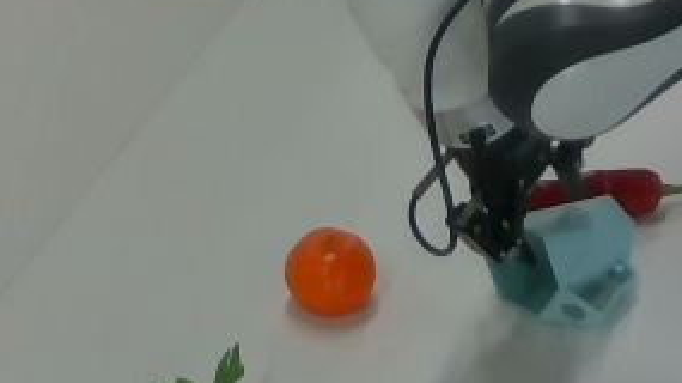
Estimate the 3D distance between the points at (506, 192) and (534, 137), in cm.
6.2
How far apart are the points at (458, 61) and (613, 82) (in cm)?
13.1
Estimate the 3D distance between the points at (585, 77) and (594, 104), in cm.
2.0
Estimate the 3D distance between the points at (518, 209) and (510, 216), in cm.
1.1
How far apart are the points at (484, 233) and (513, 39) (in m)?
0.254
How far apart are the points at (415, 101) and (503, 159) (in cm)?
8.6
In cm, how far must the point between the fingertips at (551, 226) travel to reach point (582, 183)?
4.3
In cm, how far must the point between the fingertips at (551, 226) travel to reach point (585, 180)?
4.5
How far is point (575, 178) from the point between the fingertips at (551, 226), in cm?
4.7
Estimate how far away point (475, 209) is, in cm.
110.0
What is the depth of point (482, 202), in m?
1.102
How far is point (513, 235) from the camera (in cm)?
113.4
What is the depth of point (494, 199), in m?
1.100
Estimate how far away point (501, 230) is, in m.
1.145
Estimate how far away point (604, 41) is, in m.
0.848
